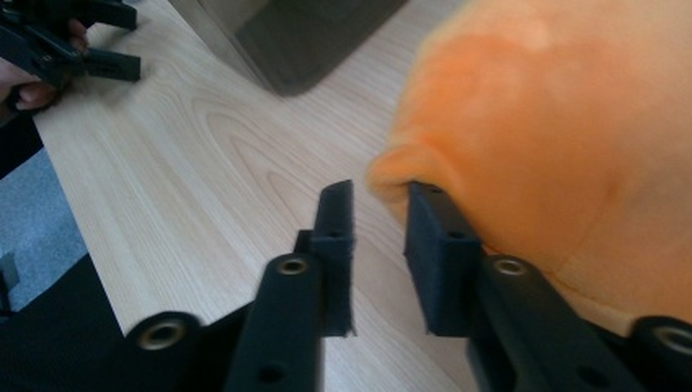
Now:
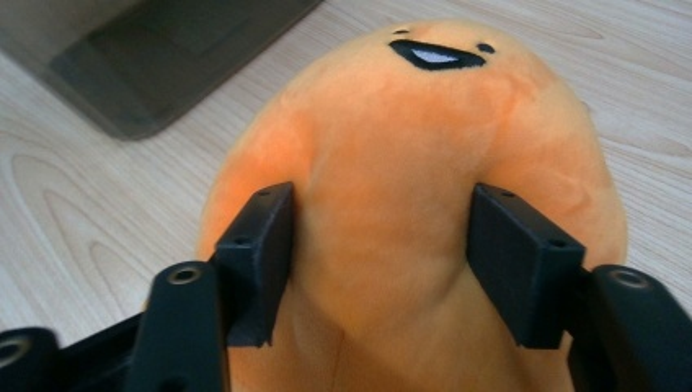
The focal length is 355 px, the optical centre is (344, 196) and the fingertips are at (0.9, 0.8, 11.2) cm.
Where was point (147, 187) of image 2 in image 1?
[306, 130]
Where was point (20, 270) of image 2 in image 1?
[221, 192]
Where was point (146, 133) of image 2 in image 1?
[301, 89]
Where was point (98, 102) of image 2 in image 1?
[263, 68]
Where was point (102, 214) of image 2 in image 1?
[273, 152]
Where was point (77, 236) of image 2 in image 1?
[257, 168]
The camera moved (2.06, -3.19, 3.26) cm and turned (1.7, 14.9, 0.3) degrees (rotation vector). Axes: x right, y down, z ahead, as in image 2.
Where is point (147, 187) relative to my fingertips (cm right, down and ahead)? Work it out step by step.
Same point in image 1: (306, 130)
Lens distortion: small
With the camera's turn undone = (306, 130) rotated by (-1.7, -14.9, -0.3) degrees = (208, 137)
Parallax in x = 208 - 147 = 61 px
Pixels from centre = 208 - 344 = -136 px
Depth = (focal length * move right - pixels from centre * move ahead) / parallax = (355 * 2.06 - (-136) * 3.26) / 61 = (731.3 - (-443.36)) / 61 = 1174.66 / 61 = 19.3 cm
Right of the camera = (x - centre x) * depth / focal length = (147 - 344) * 19.3 / 355 = -10.7 cm
Down from the camera = (y - centre y) * depth / focal length = (187 - 196) * 19.3 / 355 = -0.5 cm
Offset = (right, down, depth) - fingertips = (-10.7, -0.5, 19.3) - (0.9, 0.8, 11.2) = (-11.6, -1.3, 8.1) cm
Would the fingertips close on that exact spot? no
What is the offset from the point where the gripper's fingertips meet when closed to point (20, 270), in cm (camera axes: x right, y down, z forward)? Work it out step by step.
Same point in image 1: (221, 192)
Lens distortion: small
With the camera's turn undone = (221, 192) rotated by (-1.7, -14.9, -0.3) degrees = (104, 204)
Parallax in x = 104 - 20 = 84 px
Pixels from centre = 104 - 344 = -240 px
Depth = (focal length * move right - pixels from centre * move ahead) / parallax = (355 * 2.06 - (-240) * 3.26) / 84 = (731.3 - (-782.4)) / 84 = 1513.7 / 84 = 18.0 cm
Right of the camera: about -16.6 cm
Down from the camera: about 3.8 cm
Offset = (right, down, depth) - fingertips = (-16.6, 3.8, 18.0) - (0.9, 0.8, 11.2) = (-17.5, 3.0, 6.8) cm
Would the fingertips close on that exact spot? no
